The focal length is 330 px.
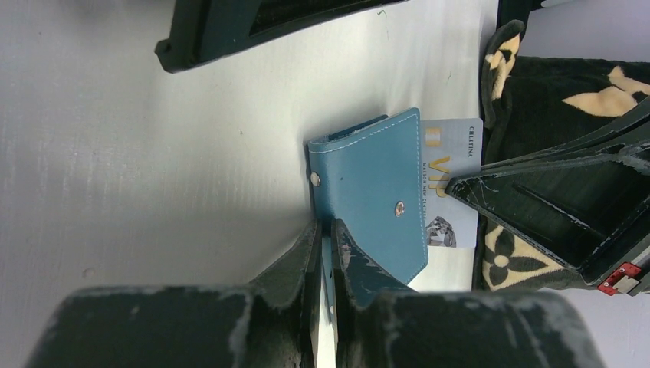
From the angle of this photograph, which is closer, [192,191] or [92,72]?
[92,72]

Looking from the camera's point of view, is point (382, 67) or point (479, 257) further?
point (479, 257)

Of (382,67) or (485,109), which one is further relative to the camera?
(485,109)

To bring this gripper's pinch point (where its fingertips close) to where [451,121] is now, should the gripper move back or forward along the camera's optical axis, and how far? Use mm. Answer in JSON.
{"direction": "forward", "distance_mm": 42}

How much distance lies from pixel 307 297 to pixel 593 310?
75.0cm

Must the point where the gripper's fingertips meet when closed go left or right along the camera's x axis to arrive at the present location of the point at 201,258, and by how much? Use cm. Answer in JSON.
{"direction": "left", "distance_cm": 4.0}

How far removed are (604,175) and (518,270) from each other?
1.135ft

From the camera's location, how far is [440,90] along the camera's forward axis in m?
0.279

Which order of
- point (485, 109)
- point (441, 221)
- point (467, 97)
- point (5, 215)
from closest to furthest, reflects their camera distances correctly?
point (5, 215) < point (441, 221) < point (467, 97) < point (485, 109)

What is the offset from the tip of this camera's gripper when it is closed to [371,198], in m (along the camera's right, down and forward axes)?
(0.022, -0.012, 0.013)

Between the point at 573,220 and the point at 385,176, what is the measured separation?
0.103m

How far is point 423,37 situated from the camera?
0.776 ft

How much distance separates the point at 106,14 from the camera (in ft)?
0.255

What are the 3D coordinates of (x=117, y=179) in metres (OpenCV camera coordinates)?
(-0.054, -0.001, 0.084)

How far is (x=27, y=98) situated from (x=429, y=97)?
0.802 ft

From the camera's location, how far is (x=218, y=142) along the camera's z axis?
10.7cm

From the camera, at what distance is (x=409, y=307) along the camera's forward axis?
3.2 cm

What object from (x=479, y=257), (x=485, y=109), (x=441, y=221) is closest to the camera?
(x=441, y=221)

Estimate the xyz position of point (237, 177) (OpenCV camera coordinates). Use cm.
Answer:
(-3.2, -0.3, 11.5)

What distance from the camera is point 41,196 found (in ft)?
0.236

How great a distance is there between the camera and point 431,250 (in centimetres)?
31.8

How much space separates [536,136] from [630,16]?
0.377 m

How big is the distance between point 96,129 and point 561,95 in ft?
1.593

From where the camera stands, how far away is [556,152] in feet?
0.597

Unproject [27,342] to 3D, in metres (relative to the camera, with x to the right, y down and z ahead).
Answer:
(-0.067, 0.035, 0.073)

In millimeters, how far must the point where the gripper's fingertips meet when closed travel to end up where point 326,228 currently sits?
4

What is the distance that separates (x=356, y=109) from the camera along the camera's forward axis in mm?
175
